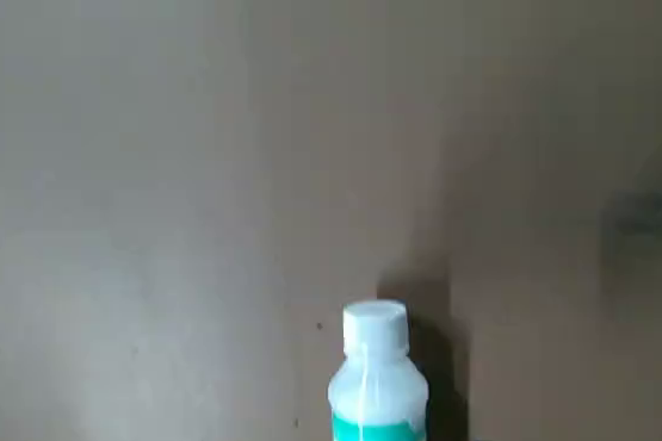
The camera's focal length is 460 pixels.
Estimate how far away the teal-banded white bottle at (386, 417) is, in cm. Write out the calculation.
Real span ≈ 4.0 cm
Edge pixels: (333, 417), (425, 417)
Span in the image = 425 - 333 = 92 px
Distance = focal length * real span / span in the image = 460 * 4.0 / 92 = 20.0 cm
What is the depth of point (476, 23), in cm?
19.4
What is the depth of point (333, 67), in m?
0.204
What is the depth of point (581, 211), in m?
0.206
